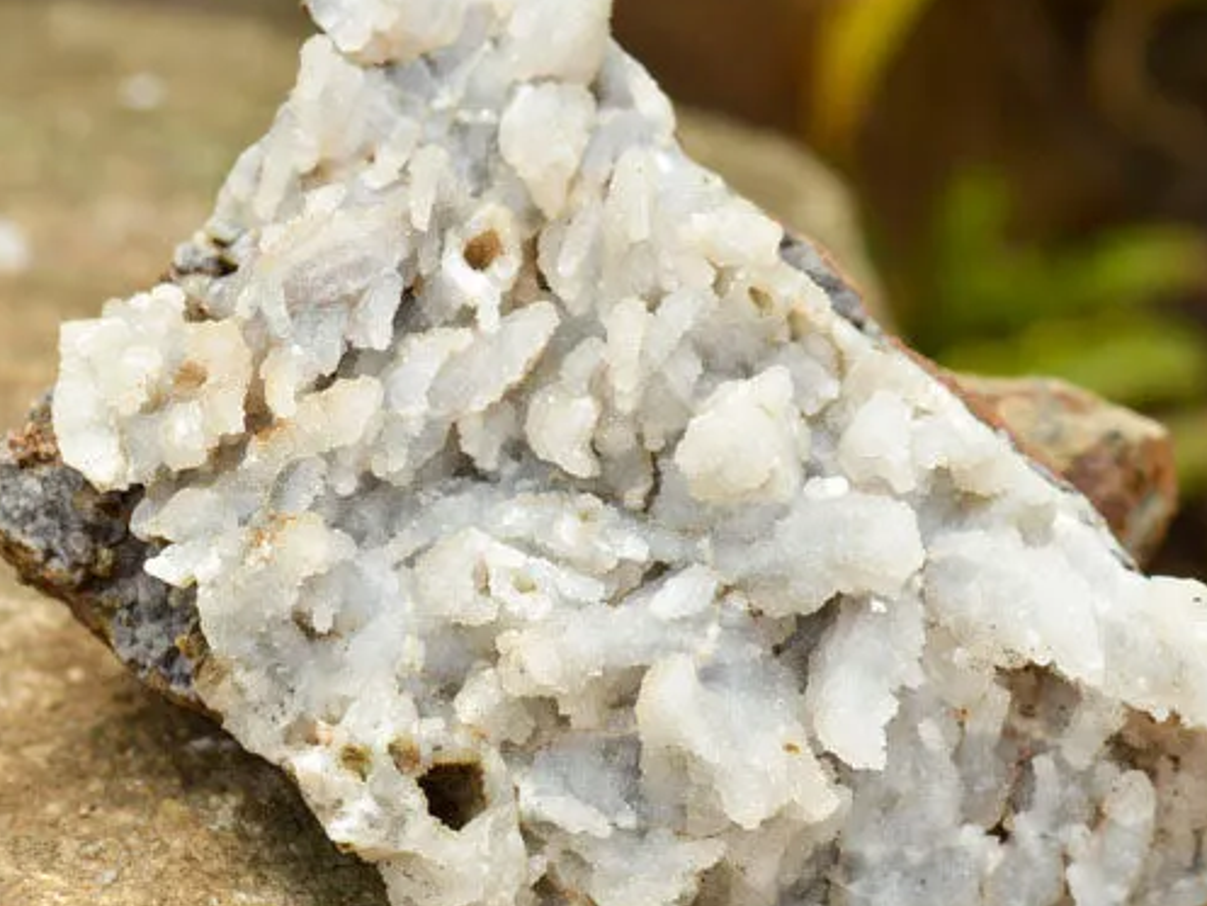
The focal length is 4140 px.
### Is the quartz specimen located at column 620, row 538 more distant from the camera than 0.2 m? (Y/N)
Y

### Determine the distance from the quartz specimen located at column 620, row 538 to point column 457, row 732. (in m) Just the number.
0.019

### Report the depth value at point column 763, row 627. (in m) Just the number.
0.301

